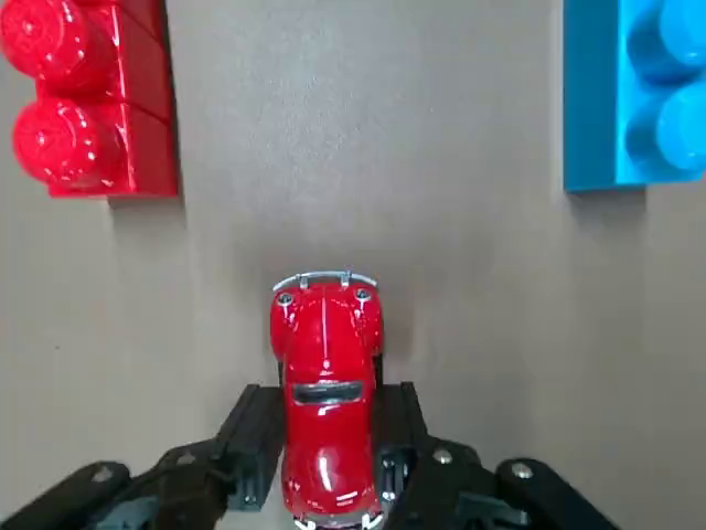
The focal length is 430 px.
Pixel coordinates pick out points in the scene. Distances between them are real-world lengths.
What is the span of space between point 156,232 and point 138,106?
0.054 meters

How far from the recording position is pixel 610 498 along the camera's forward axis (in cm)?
20.3

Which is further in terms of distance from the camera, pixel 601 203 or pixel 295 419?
pixel 601 203

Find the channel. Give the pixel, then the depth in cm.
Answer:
(364, 145), 18.2 cm

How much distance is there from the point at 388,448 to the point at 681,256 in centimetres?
16.8

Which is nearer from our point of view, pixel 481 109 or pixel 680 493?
pixel 481 109

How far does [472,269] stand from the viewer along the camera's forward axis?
18.9 cm

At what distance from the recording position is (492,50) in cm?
17.9

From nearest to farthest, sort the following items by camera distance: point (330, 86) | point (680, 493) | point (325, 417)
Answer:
point (325, 417), point (330, 86), point (680, 493)

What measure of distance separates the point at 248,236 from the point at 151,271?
46 mm

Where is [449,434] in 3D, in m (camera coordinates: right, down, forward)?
(0.043, 0.077, 0.198)

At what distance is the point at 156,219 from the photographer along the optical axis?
7.26 inches

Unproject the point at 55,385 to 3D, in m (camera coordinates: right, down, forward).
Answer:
(-0.137, 0.053, 0.192)

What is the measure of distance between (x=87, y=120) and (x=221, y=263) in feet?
0.245

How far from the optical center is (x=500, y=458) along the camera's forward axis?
20.0 cm

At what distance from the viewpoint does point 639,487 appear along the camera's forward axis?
0.665 ft

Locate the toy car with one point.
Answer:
(325, 410)

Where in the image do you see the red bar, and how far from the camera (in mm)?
(88, 95), 139 mm

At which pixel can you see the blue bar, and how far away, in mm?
(634,95), 144 mm

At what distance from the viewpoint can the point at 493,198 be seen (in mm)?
186

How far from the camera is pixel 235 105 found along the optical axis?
179mm
